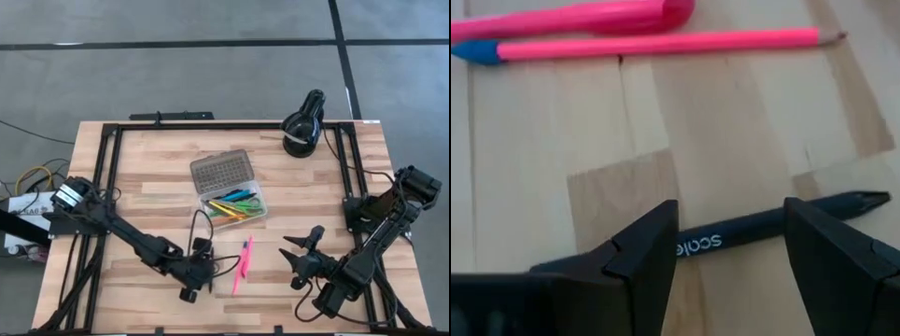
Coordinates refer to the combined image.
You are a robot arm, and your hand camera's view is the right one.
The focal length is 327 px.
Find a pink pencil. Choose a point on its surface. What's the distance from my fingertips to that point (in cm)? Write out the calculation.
Where the fingertips would meet: at (732, 215), depth ≈ 11.0 cm
Pink pencil: at (651, 45), depth ≈ 14.7 cm
Forward = object depth − fingertip depth = 14.7 − 11.0 = 3.7 cm
Right of the fingertips ≈ -3.4 cm
Down from the fingertips ≈ -7.0 cm
Straight-line distance = √(forward² + right² + down²) = √(3.7² + (-3.4)² + (-7.0)²) = 8.6 cm
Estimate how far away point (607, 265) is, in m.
0.06
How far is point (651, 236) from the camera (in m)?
0.08
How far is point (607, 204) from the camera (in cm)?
13.4
